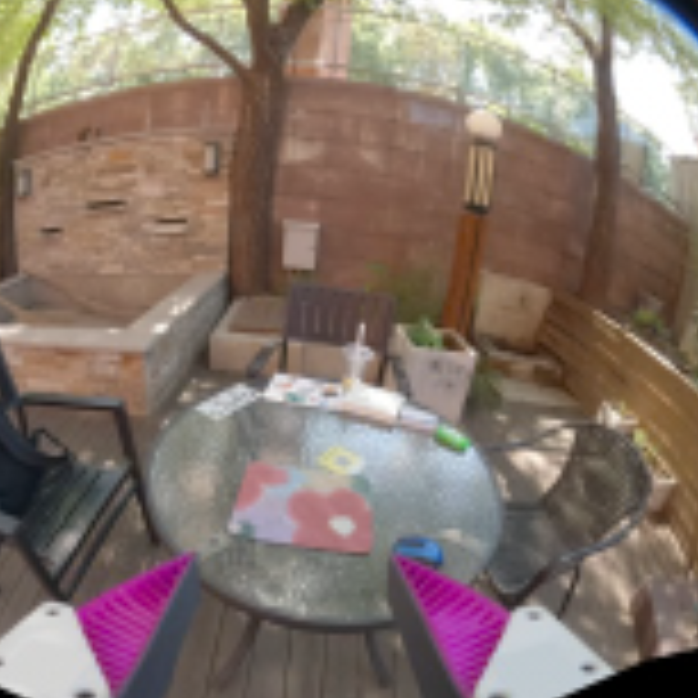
Question: Find the depth of the spot at pixel x=98, y=472. Use m. No need to be exact. Answer in a sentence.
Answer: The distance between the lens and the spot at pixel x=98, y=472 is 1.0 meters.

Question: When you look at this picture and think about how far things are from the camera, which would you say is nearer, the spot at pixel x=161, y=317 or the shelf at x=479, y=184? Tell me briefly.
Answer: This photo doesn't show any shelf.

Question: Give the pixel coordinates of a brick wall.
Answer: x=330, y=180

Question: Locate a wooden deck and estimate the distance from the camera (m).
Answer: x=285, y=691, 0.9 meters

Question: Which is nearer to the camera, would you say: the spot at pixel x=84, y=399 or the spot at pixel x=567, y=230? Answer in a sentence.
Answer: Of the spot at pixel x=84, y=399 and the spot at pixel x=567, y=230, the one in front from the camera's view is the spot at pixel x=84, y=399.

Question: Distance from camera to the spot at pixel x=362, y=285 minus distance to the tree trunk at x=257, y=134: what is it (m)? No need to be exact. Answer in a sentence.
Answer: Seen from the camera, the spot at pixel x=362, y=285 lies further off than the tree trunk at x=257, y=134 by about 0.9 meters.

